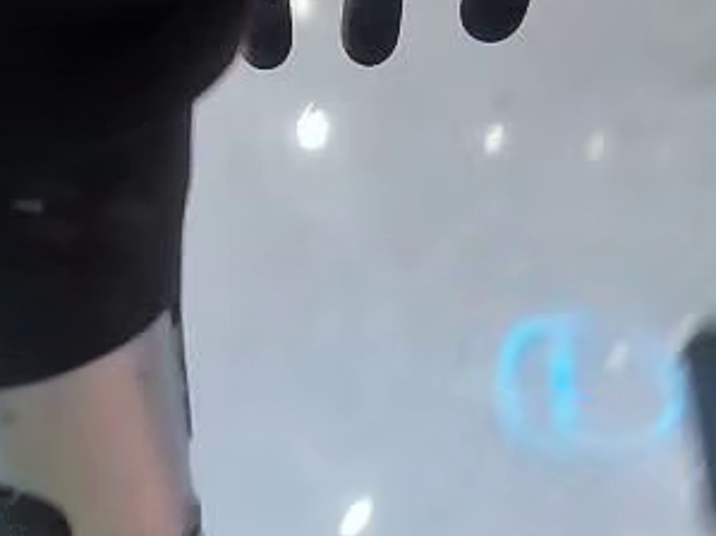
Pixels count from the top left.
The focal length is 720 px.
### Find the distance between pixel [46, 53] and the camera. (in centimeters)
4.2 cm

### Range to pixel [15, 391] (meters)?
0.058 m

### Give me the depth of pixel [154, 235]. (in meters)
0.059 m

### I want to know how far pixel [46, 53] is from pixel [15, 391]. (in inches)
1.2 in

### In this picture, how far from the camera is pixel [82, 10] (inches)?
1.7 in

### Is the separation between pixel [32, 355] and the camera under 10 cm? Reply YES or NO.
YES

